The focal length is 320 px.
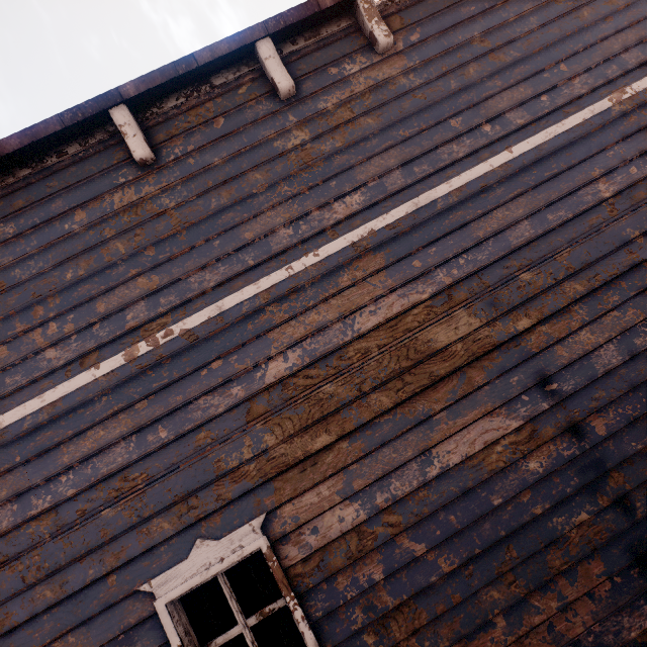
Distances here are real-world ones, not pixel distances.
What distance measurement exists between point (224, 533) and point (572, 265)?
146 inches

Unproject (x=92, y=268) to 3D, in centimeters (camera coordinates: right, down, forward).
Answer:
(-204, -49, 286)

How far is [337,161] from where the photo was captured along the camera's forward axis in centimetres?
304

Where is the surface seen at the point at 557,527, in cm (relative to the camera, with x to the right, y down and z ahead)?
(186, 162, 257)

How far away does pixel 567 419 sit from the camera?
270 cm

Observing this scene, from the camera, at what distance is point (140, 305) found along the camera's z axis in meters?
2.82

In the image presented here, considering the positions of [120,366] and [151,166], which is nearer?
[120,366]

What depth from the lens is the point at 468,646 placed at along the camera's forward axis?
2441 millimetres

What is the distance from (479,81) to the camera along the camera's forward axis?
3.20 meters

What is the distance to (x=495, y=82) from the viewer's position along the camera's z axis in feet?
10.5

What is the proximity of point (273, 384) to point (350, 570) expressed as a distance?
1557mm

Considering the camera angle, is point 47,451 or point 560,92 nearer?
point 47,451

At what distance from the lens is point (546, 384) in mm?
2748

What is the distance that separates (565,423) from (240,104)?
4.09m

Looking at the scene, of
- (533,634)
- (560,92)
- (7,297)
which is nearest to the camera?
(533,634)

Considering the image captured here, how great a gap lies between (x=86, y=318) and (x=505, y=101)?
439 centimetres

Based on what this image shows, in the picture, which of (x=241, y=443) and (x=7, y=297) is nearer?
(x=241, y=443)

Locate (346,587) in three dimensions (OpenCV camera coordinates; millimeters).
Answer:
(175, 2035, 2490)

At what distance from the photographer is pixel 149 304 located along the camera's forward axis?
9.27ft

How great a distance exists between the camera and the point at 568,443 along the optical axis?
2.67m

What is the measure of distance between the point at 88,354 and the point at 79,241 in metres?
1.03

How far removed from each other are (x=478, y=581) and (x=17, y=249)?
476cm

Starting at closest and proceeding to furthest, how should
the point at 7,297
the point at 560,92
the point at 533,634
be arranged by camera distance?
the point at 533,634 < the point at 7,297 < the point at 560,92
